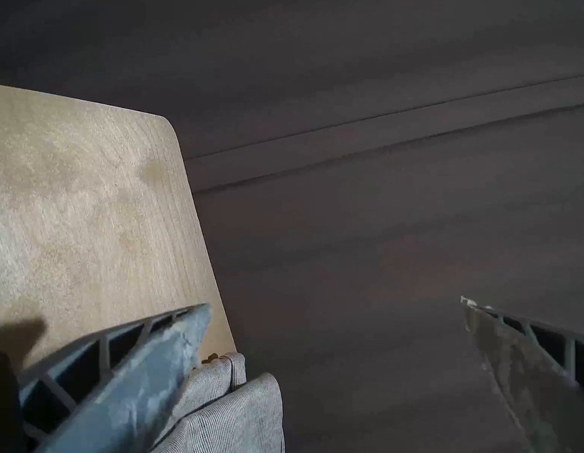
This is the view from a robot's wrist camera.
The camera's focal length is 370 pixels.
Question: How far does the point at (74, 272) sit from the point at (248, 96)? (Unit: cm)
Answer: 66.4

Question: What is the distance between the point at (403, 412) and the point at (453, 324), measured point to point? (Unit: cm)
Answer: 25.5

Question: How far away does the point at (74, 272) sit from the point where this was shot? (Unit: cm)
Answer: 17.3

Question: Estimate the distance from the camera to the point at (191, 91). (Unit: cm)
Answer: 77.7

Question: depth of the point at (248, 96)
(Unit: cm)
Answer: 76.8

Question: does the point at (552, 335) sit closer to the lens than the point at (453, 324) does
Write 1 for yes and 0 for no.
Answer: 1

Question: What's the depth to the point at (294, 89)? (Unit: cm)
Answer: 75.7

